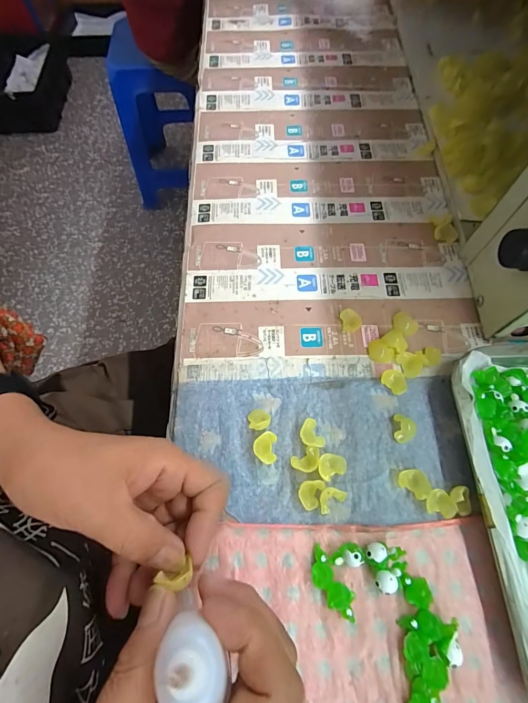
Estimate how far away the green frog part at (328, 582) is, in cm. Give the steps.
Edges: (318, 543), (343, 618)
Real size ≈ 5.5 cm
Size in pixels = √((343 - 318)² + (618 - 543)²) = 79 px
Focal length ≈ 340 px
Distance = focal length · real size / size in pixels = 340 · 5.5 / 79 = 23.7 cm
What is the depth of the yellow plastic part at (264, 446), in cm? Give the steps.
Edges: (266, 431), (266, 465)
Real size ≈ 2.8 cm
Size in pixels = 465 - 431 = 34 px
Distance = focal length · real size / size in pixels = 340 · 2.8 / 34 = 28.0 cm
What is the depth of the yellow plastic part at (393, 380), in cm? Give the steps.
Edges: (383, 371), (406, 391)
Real size ≈ 2.6 cm
Size in pixels = √((406 - 383)² + (391 - 371)²) = 30 px
Distance = focal length · real size / size in pixels = 340 · 2.6 / 30 = 29.5 cm
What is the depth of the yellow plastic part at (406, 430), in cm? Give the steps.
Edges: (401, 414), (401, 443)
Real size ≈ 2.4 cm
Size in pixels = 443 - 414 = 29 px
Distance = focal length · real size / size in pixels = 340 · 2.4 / 29 = 28.1 cm
